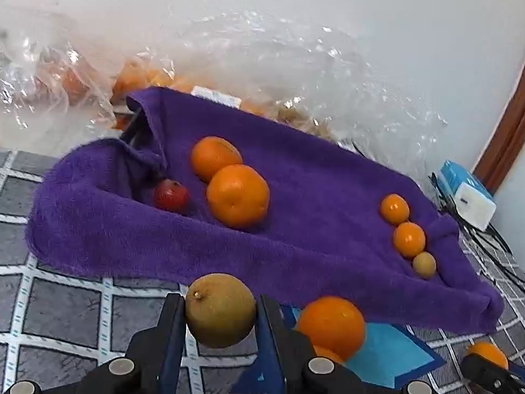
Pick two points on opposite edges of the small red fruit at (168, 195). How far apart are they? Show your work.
Real size ≈ 2.5 cm
Edge pixels: (152, 190), (189, 202)
Apparent size = sqrt((189 - 152)^2 + (202 - 190)^2) = 39 px
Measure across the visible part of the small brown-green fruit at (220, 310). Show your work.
Real size ≈ 2.7 cm
Edge pixels: (220, 274), (220, 348)
Apparent size = 348 - 274 = 74 px
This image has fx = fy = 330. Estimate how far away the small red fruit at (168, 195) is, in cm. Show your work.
Depth = focal length * real size / apparent size = 330 * 2.5 / 39 = 21.2 cm
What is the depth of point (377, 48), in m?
0.430
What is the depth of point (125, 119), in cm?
32.4
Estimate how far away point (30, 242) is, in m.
0.153
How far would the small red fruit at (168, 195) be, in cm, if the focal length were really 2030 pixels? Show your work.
Depth = focal length * real size / apparent size = 2030 * 2.5 / 39 = 130.1 cm
